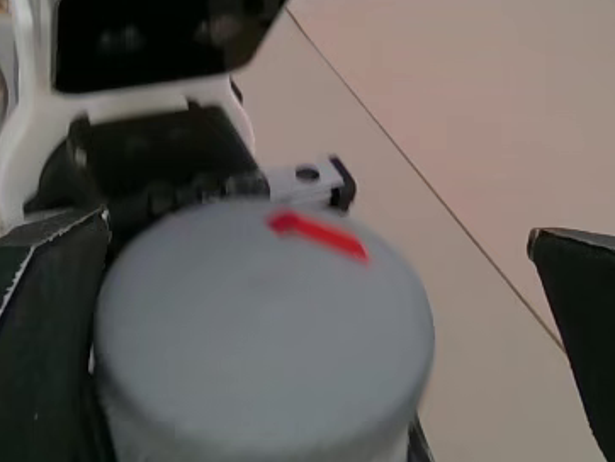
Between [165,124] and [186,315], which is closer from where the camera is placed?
[186,315]

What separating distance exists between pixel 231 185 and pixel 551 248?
0.057m

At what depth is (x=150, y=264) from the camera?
0.311 feet

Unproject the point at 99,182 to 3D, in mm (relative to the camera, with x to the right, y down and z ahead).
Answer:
(-39, -9, 124)

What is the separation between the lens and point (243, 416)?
7.8 cm

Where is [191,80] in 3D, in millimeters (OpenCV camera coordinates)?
(-24, -31, 136)

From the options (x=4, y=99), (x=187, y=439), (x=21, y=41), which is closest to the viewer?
(x=187, y=439)

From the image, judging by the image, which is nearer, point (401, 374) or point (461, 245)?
point (401, 374)

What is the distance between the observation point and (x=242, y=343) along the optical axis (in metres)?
0.085

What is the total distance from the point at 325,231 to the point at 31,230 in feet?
0.138

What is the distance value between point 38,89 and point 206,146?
3.7 cm

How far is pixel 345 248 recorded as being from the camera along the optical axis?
10.0cm

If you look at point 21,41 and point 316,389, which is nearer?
point 316,389

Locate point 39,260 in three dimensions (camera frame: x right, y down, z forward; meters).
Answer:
(-0.030, 0.003, 0.073)

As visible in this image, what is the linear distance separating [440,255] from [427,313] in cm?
32.3

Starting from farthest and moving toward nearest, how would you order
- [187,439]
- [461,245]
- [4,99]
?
[461,245] > [4,99] > [187,439]

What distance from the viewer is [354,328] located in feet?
0.292

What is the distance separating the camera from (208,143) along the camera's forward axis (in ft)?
0.437

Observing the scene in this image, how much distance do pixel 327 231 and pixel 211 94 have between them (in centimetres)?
5.7

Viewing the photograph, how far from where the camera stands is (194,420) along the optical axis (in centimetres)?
7.7

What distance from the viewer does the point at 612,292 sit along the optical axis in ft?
0.273

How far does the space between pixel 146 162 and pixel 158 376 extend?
5.7 cm

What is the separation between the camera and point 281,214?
4.12 inches
